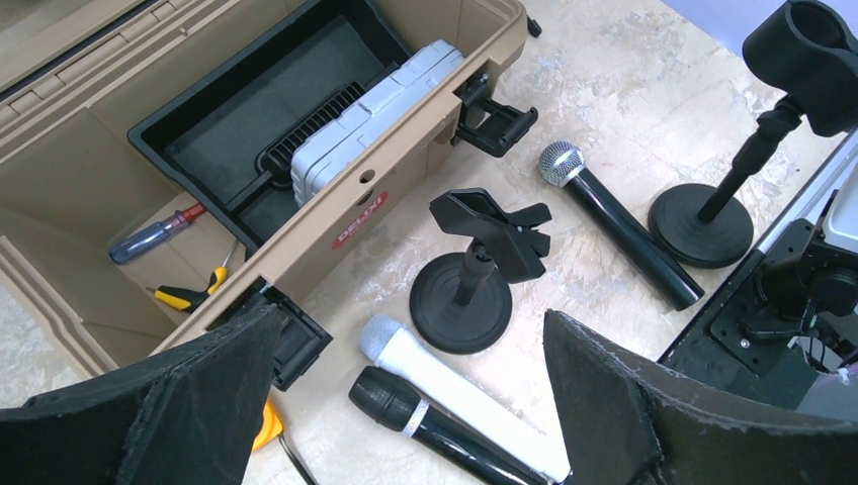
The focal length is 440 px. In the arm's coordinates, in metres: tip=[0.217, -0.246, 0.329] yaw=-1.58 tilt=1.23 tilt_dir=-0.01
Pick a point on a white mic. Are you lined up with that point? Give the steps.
White mic: at (392, 348)
Where the gripper would land, going straight down: (419, 385)
Gap right in the image ≈ -0.026 m
Gap up in the image ≈ 0.033 m
Image right, in the arm's axes = (cos(yaw), sin(yaw)) = (cos(-1.58), sin(-1.58)) = (-0.009, -1.000)
Image up, in the arm's axes = (-sin(yaw), cos(yaw)) = (1.000, -0.009)
Move = gap right × image right + gap up × image up = -0.026 × (-0.009, -1.000) + 0.033 × (1.000, -0.009) = (0.033, 0.026) m
Goal = tip + move = (0.217, -0.246) + (0.033, 0.026) = (0.250, -0.220) m
Distance to move = √(0.033² + 0.026²) = 0.042 m
Lined up (within 0.02 m)? 0.042 ≥ 0.02, so no
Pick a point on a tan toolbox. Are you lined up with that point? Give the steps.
Tan toolbox: at (102, 68)
Where the gripper would land, going straight down: (419, 385)
Gap right in the image ≈ -0.261 m
Gap up in the image ≈ 0.232 m
Image right, in the arm's axes = (cos(yaw), sin(yaw)) = (cos(-1.58), sin(-1.58)) = (-0.009, -1.000)
Image up, in the arm's axes = (-sin(yaw), cos(yaw)) = (1.000, -0.009)
Move = gap right × image right + gap up × image up = -0.261 × (-0.009, -1.000) + 0.232 × (1.000, -0.009) = (0.234, 0.259) m
Goal = tip + move = (0.217, -0.246) + (0.234, 0.259) = (0.451, 0.013) m
Distance to move = √(0.234² + 0.259²) = 0.349 m
Lined up (within 0.02 m)? 0.349 ≥ 0.02, so no
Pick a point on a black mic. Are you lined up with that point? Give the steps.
Black mic: at (564, 171)
Where the gripper would land, going straight down: (419, 385)
Gap right in the image ≈ 0.159 m
Gap up in the image ≈ 0.230 m
Image right, in the arm's axes = (cos(yaw), sin(yaw)) = (cos(-1.58), sin(-1.58)) = (-0.009, -1.000)
Image up, in the arm's axes = (-sin(yaw), cos(yaw)) = (1.000, -0.009)
Move = gap right × image right + gap up × image up = 0.159 × (-0.009, -1.000) + 0.230 × (1.000, -0.009) = (0.229, -0.161) m
Goal = tip + move = (0.217, -0.246) + (0.229, -0.161) = (0.446, -0.407) m
Distance to move = √(0.229² + (-0.161)²) = 0.280 m
Lined up (within 0.02 m)? 0.280 ≥ 0.02, so no
